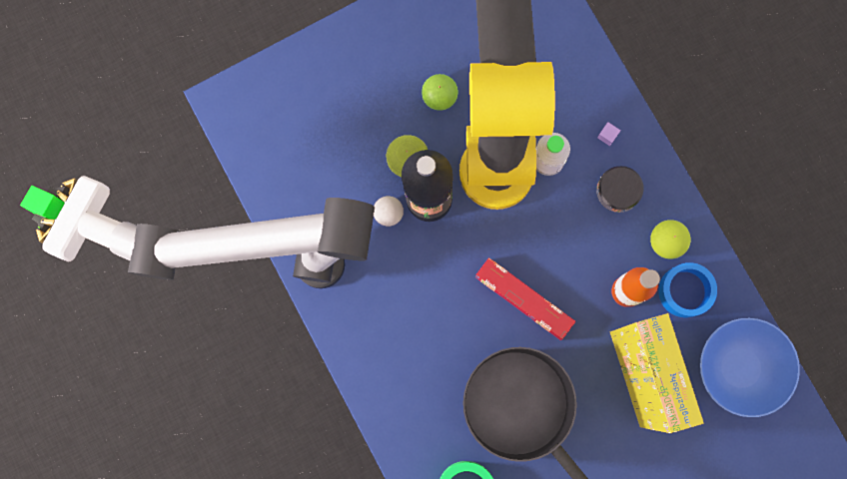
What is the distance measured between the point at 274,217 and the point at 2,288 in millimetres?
1157

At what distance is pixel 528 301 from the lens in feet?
6.459

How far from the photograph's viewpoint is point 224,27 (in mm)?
2910

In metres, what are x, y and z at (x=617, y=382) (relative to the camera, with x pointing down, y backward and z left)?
(0.268, -1.979, -0.363)

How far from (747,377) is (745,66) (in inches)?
46.36

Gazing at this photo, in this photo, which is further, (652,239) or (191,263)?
(652,239)

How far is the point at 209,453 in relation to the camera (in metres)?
2.748

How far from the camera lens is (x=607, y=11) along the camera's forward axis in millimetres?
2890

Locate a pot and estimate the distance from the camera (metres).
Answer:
(521, 406), 1.973 metres

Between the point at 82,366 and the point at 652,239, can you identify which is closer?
the point at 652,239

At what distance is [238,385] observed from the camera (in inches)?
109.08

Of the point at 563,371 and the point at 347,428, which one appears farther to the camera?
the point at 347,428

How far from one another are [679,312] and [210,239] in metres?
0.888

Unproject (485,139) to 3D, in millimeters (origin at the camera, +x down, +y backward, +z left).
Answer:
(-160, -1686, -99)

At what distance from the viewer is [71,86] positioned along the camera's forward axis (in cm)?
289.6

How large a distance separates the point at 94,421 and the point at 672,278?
1585 millimetres

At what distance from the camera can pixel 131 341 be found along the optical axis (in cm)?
279.3

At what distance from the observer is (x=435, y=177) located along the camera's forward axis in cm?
176.1
